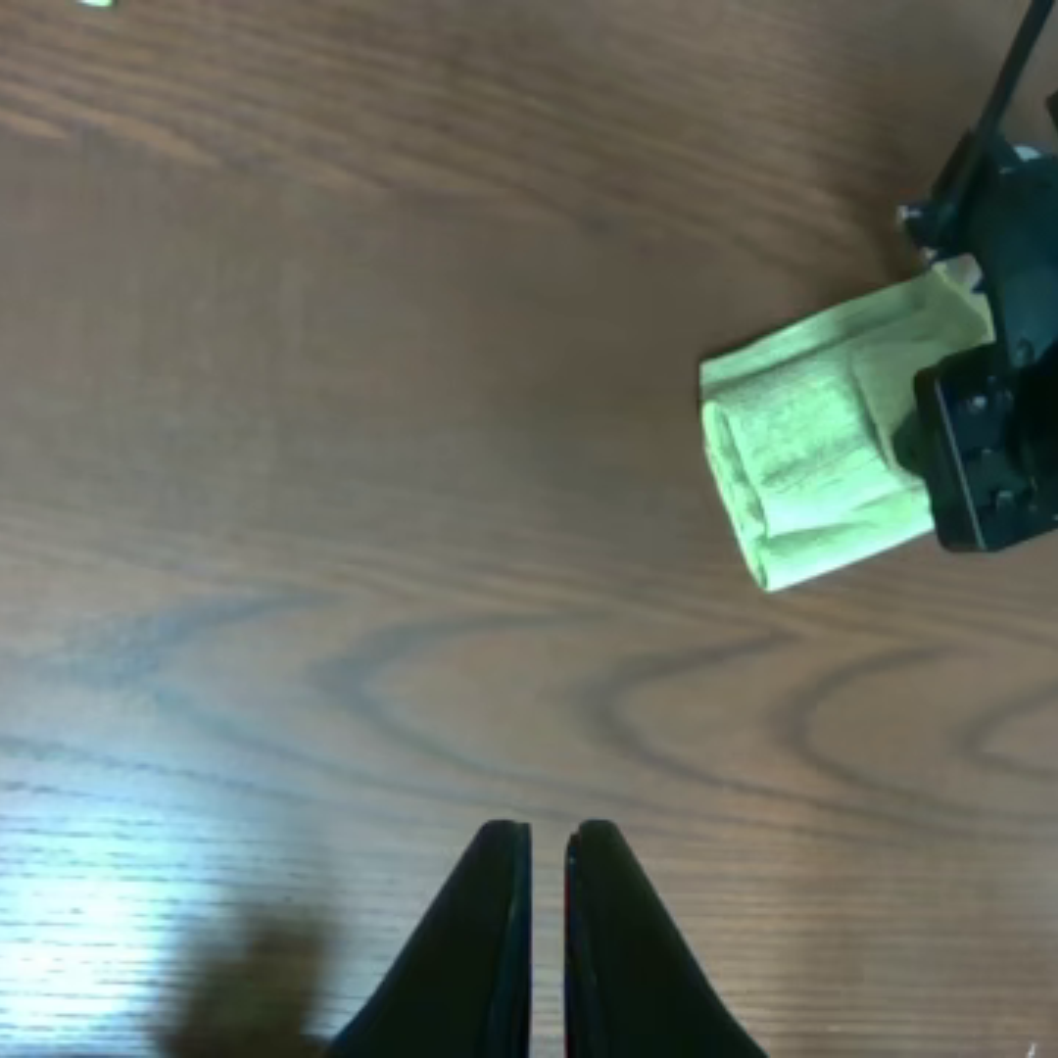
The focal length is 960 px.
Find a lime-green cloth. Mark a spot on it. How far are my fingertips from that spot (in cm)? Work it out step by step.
Where the fingertips would meet: at (532, 869), depth ≈ 9.5 cm
Lime-green cloth: at (812, 392), depth ≈ 44.8 cm
Forward = object depth - fingertip depth = 44.8 - 9.5 = 35.3 cm
Right of the fingertips ≈ 12.8 cm
Down from the fingertips ≈ -9.9 cm
Total distance = √(forward² + right² + down²) = √(35.3² + 12.8² + (-9.9)²) = 38.8 cm
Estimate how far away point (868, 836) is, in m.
0.46
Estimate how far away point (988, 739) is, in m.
0.47
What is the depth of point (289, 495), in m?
0.41
